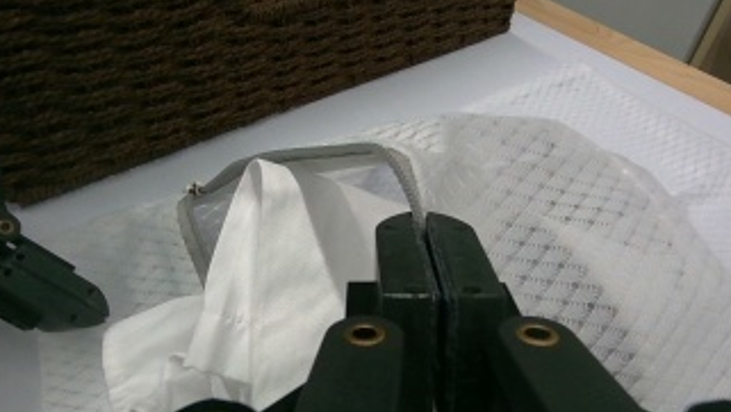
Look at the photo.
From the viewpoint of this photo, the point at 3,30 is 21.6cm away.
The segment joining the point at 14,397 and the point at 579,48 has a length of 41.6cm.
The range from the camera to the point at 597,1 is 131.7cm.
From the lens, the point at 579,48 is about 39.2cm away.
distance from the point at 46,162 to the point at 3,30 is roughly 6.6cm
